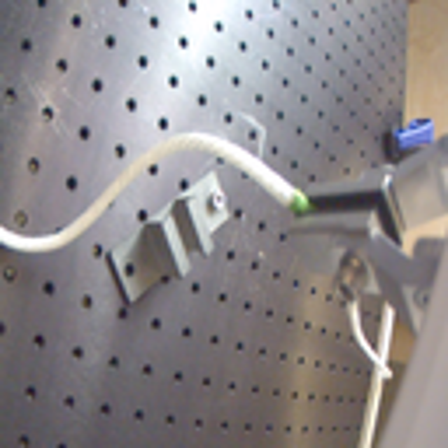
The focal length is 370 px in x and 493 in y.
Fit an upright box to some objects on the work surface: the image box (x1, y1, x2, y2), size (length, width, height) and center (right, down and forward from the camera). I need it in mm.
gray metal bracket: [108, 172, 228, 304], [87, 32, 30], [-28, 5, 233] mm

